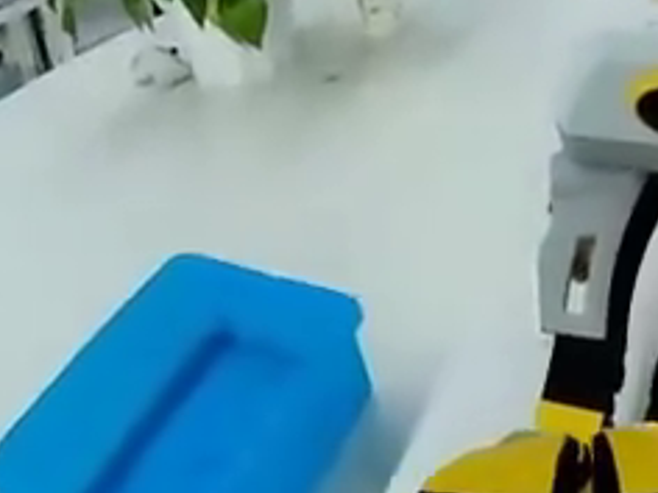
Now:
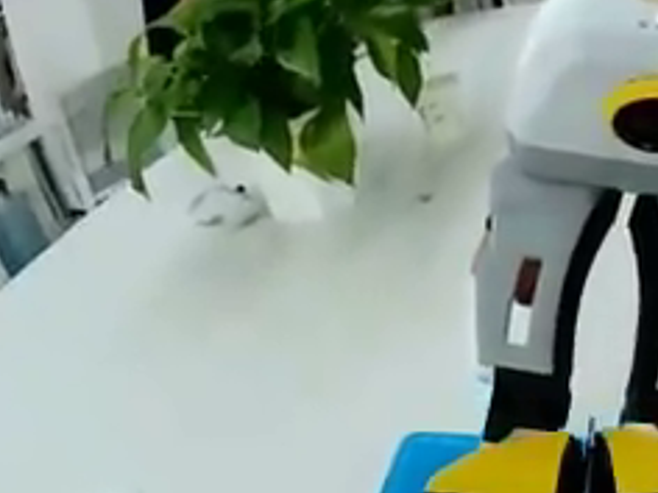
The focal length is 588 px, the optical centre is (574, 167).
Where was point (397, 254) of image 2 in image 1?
[285, 122]
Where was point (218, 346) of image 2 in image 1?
[102, 185]
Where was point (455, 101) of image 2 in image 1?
out of view
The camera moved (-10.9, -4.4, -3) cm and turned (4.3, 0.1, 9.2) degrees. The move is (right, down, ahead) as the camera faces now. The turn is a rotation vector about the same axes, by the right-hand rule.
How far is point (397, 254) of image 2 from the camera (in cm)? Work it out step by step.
Same point in image 1: (285, 122)
Lens distortion: too large to triangulate
Depth ≈ 54.8 cm
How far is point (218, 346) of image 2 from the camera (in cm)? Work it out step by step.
Same point in image 1: (102, 185)
Lens distortion: too large to triangulate
Depth ≈ 43.9 cm
